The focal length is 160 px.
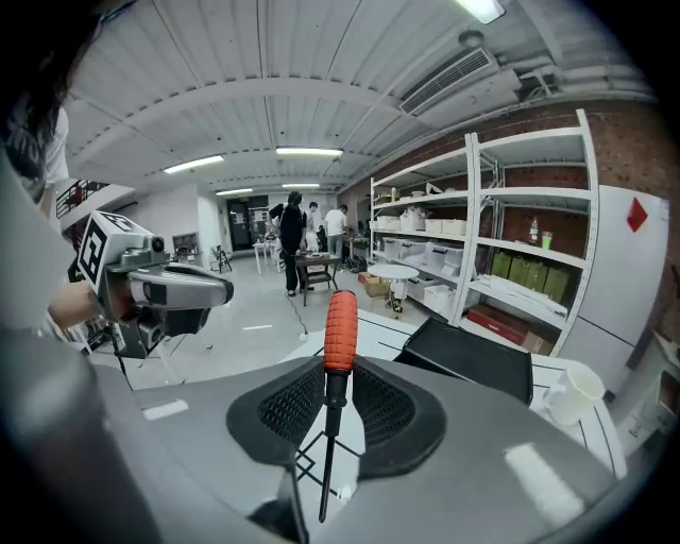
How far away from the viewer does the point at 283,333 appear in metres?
1.705

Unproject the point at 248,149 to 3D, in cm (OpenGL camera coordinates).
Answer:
(-195.1, 273.4, -264.2)

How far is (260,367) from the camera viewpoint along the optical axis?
1230 mm

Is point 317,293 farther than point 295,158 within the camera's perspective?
No

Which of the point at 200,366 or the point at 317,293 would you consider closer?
the point at 200,366

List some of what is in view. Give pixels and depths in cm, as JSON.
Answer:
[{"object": "box", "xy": [468, 355], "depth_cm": 23.8}, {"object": "screwdriver", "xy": [340, 330], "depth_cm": 11.6}]

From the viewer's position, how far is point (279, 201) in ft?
17.879

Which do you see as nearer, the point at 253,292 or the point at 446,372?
the point at 446,372

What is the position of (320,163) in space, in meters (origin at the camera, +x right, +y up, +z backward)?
(-0.520, 3.170, -3.929)

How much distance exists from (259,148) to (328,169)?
2.293 m

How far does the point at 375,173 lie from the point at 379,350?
4.433 meters

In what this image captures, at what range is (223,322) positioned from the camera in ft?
5.978

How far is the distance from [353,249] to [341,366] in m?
4.729

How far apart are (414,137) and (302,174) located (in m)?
3.696

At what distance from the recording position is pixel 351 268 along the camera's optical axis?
13.005ft

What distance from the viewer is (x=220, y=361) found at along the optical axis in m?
1.214

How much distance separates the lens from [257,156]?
3.047 meters

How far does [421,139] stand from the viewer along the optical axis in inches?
78.44
